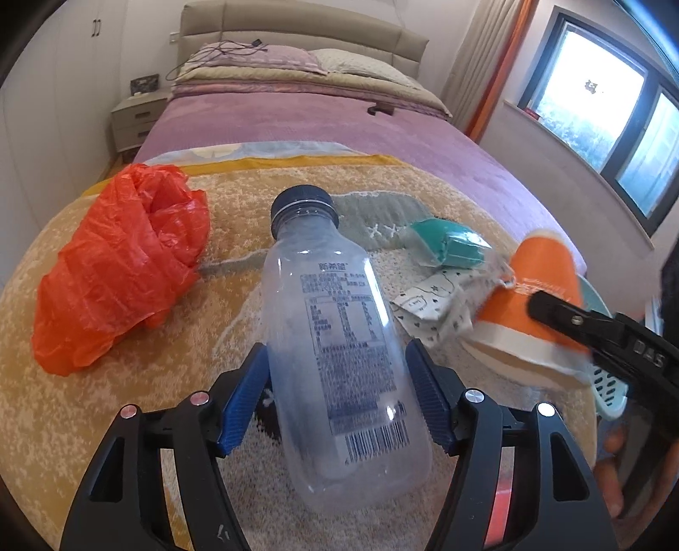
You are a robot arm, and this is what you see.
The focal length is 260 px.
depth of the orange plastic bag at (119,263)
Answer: 0.074 m
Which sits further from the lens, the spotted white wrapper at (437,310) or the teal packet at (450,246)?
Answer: The teal packet
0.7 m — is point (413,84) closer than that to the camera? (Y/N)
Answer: N
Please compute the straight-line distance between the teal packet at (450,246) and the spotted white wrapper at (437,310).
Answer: 0.050 m
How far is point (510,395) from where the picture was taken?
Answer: 0.137 m
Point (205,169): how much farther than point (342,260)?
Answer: 0.075 m
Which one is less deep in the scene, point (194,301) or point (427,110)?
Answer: Point (194,301)
